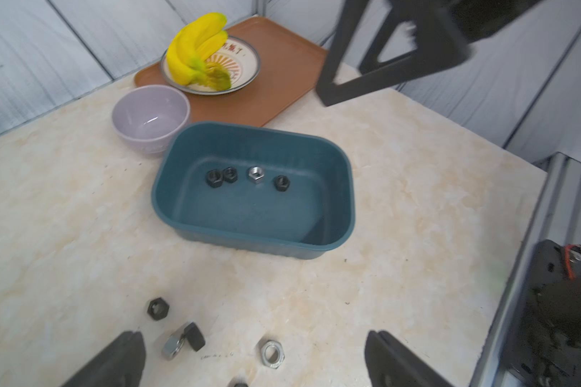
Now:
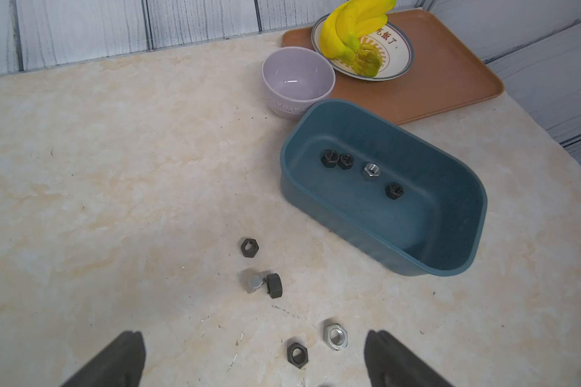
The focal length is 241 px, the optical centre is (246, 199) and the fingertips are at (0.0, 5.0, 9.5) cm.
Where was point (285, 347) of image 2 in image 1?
out of view
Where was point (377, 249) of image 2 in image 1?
[278, 248]
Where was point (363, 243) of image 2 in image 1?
[268, 248]
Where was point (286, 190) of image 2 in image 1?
[178, 231]
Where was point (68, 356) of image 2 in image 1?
out of view
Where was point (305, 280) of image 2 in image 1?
[227, 311]
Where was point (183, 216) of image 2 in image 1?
[72, 312]
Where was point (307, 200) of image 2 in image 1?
[199, 234]
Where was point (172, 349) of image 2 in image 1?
out of view
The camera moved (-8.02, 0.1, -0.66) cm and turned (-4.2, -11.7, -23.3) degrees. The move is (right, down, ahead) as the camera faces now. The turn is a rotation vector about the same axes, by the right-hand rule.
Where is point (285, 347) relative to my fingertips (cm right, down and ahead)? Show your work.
Match in image 1: out of view, so can't triangulate
Depth ~ 26.6 cm
Right of the camera ~ 4.2 cm
Down from the camera ~ 15.2 cm
Offset = (right, down, depth) - fingertips = (4.2, 15.2, 26.6) - (0.0, 5.0, 9.5) = (4.2, 10.2, 17.1) cm
Between the fingers? no
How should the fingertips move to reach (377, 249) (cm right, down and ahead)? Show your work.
Match in image 1: (278, 248)
Lens distortion: small
Without the rotation = (278, 248) rotated by (4.2, 11.7, 23.3) degrees = (308, 251)
Parallax in x = 308 - 377 = -69 px
Pixels from centre = 308 - 246 = 62 px
Depth = (focal length * move right - pixels from centre * move ahead) / parallax = (241 * (-8.02) - 62 * (-0.66)) / (-69) = (-1932.82 - (-40.92)) / (-69) = -1891.9 / (-69) = 27.4 cm
Right of the camera ~ 14.8 cm
Down from the camera ~ 5.2 cm
Offset = (right, down, depth) - fingertips = (14.8, 5.2, 27.4) - (0.0, 5.0, 9.5) = (14.8, 0.2, 17.9) cm
Between the fingers? no
